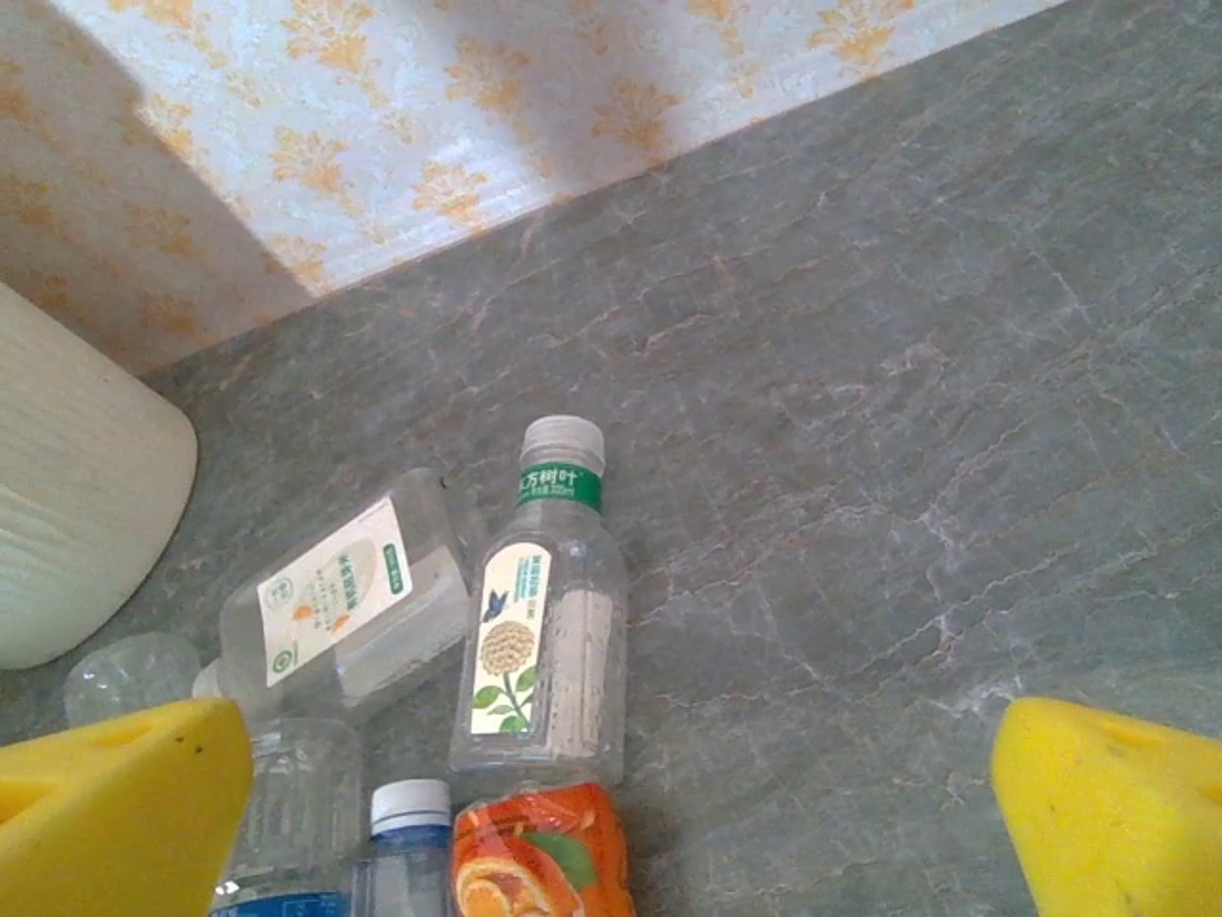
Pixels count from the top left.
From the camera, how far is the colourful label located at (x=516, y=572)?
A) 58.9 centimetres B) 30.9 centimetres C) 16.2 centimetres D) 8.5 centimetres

B) 30.9 centimetres

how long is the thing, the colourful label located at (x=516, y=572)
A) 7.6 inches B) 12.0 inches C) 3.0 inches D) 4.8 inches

C) 3.0 inches

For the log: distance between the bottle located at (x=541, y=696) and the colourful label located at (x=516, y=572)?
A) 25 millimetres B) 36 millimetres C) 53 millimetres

C) 53 millimetres

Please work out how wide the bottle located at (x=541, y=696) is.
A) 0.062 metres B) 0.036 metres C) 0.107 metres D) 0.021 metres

A) 0.062 metres

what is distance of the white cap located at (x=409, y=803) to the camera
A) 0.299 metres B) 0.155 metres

A) 0.299 metres

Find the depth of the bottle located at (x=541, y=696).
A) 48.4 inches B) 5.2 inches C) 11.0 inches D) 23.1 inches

C) 11.0 inches

